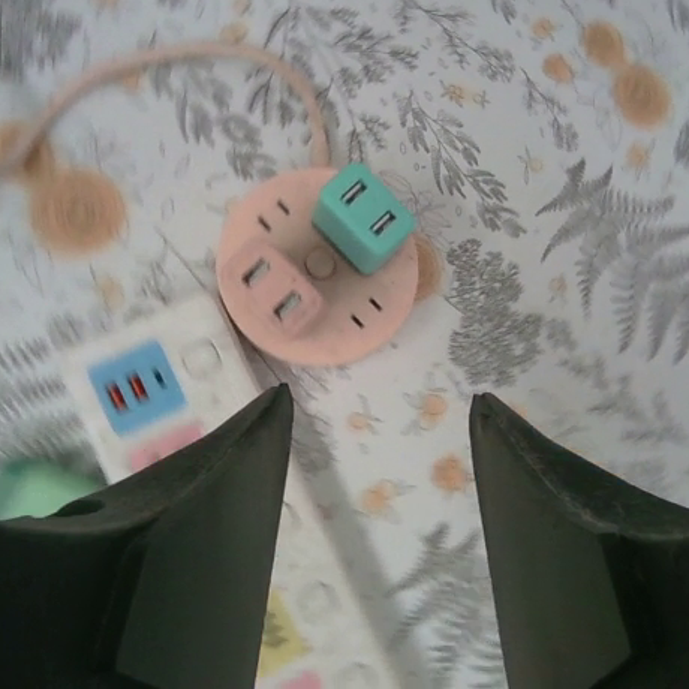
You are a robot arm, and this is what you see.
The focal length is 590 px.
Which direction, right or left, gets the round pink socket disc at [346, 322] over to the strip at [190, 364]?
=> left
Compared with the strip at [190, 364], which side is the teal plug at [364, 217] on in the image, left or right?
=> right
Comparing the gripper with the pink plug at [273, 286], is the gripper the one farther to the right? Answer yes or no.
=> yes
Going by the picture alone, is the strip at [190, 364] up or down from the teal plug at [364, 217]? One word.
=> down
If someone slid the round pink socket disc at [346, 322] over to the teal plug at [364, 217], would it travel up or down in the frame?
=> up
